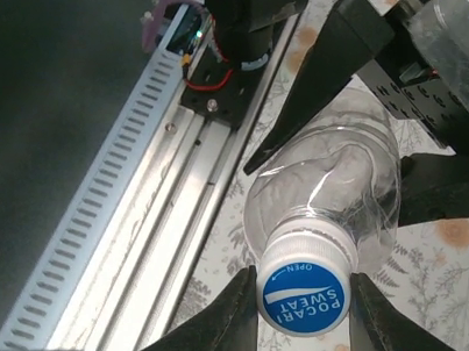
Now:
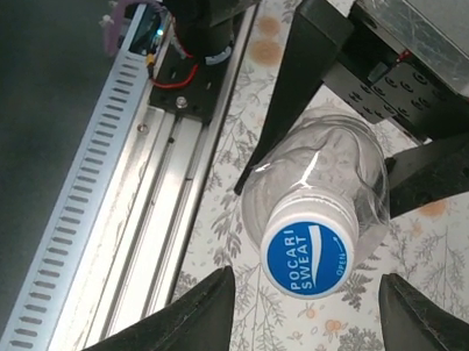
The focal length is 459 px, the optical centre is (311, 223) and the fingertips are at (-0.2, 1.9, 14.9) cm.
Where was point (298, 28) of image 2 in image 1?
[333, 25]
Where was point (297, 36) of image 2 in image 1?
[330, 33]
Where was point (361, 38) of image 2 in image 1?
[398, 43]
